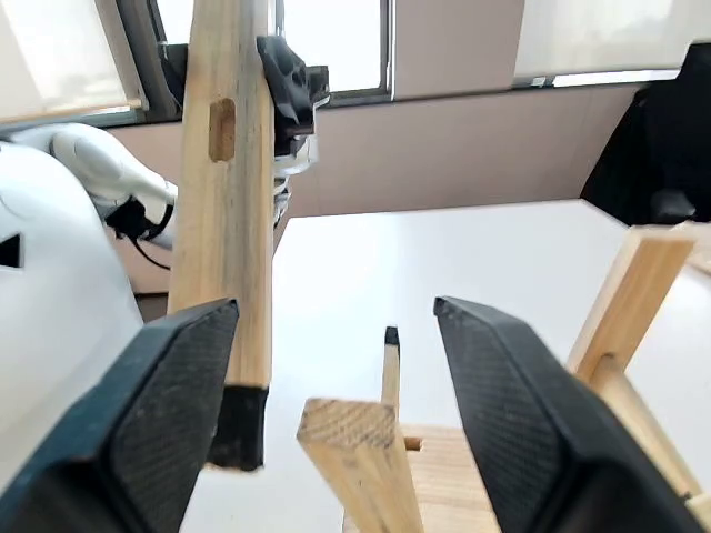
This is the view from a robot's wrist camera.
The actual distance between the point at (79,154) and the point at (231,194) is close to 11.4 inches.
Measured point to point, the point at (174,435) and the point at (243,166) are 5.5 inches apart.
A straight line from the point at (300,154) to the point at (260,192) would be 3.9 inches long.
